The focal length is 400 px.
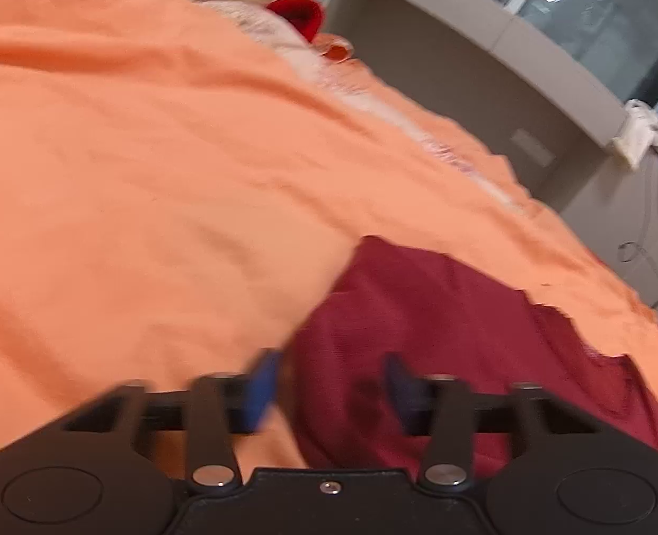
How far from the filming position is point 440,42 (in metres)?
1.801

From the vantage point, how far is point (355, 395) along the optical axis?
0.157 metres

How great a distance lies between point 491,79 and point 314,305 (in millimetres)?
2077

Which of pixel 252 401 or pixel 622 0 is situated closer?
pixel 252 401

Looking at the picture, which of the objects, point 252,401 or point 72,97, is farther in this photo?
point 72,97

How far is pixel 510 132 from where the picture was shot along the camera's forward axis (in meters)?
1.894

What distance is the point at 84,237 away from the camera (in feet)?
0.477

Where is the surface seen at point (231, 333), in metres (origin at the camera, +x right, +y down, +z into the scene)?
(-0.040, 0.027, 0.157)

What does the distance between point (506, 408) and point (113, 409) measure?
0.331ft

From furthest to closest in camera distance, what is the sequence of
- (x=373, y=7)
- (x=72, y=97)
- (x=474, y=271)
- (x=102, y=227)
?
1. (x=373, y=7)
2. (x=474, y=271)
3. (x=72, y=97)
4. (x=102, y=227)

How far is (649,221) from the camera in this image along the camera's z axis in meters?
1.322

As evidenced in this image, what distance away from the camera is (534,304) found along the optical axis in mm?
322

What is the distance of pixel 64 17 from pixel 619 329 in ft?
2.408

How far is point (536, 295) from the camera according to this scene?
348mm

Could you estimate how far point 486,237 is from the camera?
37.2 cm

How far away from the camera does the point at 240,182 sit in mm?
242

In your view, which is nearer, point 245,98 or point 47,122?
point 47,122

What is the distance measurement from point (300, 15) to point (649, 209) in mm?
1589

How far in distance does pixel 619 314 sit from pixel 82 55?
702 mm

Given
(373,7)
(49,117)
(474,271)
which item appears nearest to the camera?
(49,117)

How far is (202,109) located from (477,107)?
199.3 cm

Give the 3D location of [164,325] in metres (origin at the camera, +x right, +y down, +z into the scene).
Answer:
(-0.063, 0.022, 0.142)

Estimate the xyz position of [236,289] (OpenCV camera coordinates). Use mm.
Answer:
(-42, 10, 177)
